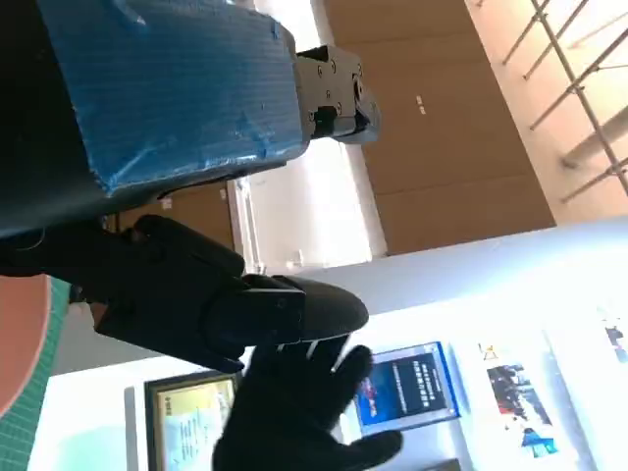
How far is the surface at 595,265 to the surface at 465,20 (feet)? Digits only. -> 6.1
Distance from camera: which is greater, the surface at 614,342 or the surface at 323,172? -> surface at 323,172
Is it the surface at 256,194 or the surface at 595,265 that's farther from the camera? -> surface at 256,194
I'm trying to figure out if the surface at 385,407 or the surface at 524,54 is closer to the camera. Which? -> surface at 385,407
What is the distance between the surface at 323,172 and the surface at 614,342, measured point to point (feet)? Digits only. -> 4.8
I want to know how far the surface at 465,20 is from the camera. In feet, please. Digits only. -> 7.5
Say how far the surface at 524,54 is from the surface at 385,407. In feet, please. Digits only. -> 8.6
